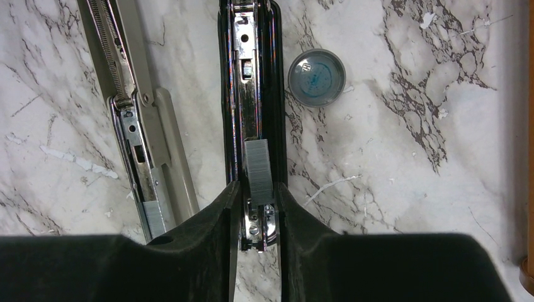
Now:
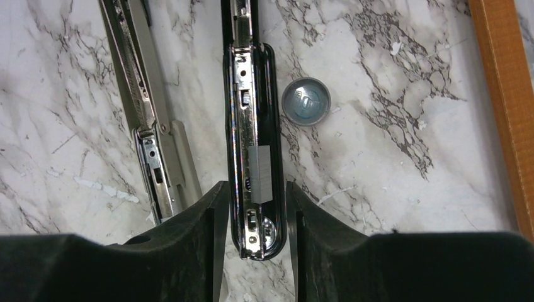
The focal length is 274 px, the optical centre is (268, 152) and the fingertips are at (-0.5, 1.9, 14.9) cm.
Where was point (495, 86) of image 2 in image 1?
out of view
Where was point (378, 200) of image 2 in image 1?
[382, 191]
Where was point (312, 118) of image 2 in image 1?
[320, 97]
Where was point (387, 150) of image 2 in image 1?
[400, 138]
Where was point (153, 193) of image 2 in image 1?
[134, 173]
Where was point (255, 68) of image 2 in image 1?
[259, 33]
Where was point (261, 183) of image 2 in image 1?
[259, 177]
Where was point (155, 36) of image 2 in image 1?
out of view
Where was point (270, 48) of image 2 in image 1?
[276, 7]
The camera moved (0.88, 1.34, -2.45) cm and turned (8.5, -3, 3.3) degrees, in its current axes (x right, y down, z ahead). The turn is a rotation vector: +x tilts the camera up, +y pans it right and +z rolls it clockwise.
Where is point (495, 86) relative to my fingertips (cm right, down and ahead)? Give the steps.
Same point in image 1: out of view, so can't triangulate
Depth by eye ~ 15.7 cm
Right of the camera ~ 13.2 cm
Down from the camera ~ -3.8 cm
From the fingertips = (right, down, depth) - fingertips = (13.2, -3.8, 15.7) - (-0.5, 1.9, 14.9) = (13.7, -5.7, 0.8) cm
Between the fingers? no
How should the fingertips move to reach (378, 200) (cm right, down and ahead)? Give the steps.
Same point in image 1: (382, 191)
Lens distortion: small
Without the rotation = (382, 191) rotated by (-8.5, 3, -3.3) degrees = (407, 228)
Shift in x = 407 - 378 = 29 px
Pixels from centre = 407 - 268 = 139 px
Depth = (focal length * move right - pixels from centre * move ahead) / shift = (274 * 0.88 - 139 * (-2.45)) / 29 = (241.12 - (-340.55)) / 29 = 581.67 / 29 = 20.1 cm
Right of the camera = (x - centre x) * depth / focal length = (378 - 268) * 20.1 / 274 = 8.1 cm
Down from the camera = (y - centre y) * depth / focal length = (200 - 152) * 20.1 / 274 = 3.5 cm
From the fingertips = (right, down, depth) - fingertips = (8.1, 3.5, 20.1) - (-0.5, 1.9, 14.9) = (8.6, 1.6, 5.2) cm
Between the fingers? no
